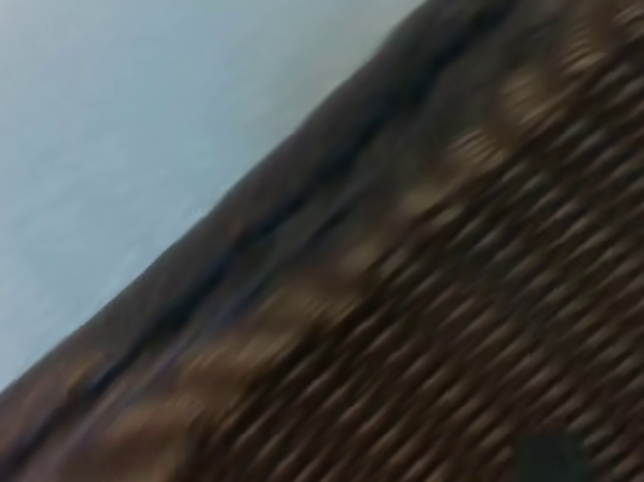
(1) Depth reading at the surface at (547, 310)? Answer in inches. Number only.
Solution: 10.5
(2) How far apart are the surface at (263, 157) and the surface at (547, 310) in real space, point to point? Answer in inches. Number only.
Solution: 3.9
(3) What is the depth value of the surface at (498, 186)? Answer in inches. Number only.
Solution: 10.3
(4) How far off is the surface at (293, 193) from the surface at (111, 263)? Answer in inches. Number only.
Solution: 2.2
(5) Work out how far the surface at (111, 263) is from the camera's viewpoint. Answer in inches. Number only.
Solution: 10.2
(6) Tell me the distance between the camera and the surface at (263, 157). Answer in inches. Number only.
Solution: 10.3
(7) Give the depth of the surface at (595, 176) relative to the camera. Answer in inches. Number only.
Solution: 10.4
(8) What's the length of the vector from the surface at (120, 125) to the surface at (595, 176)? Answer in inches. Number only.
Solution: 5.6
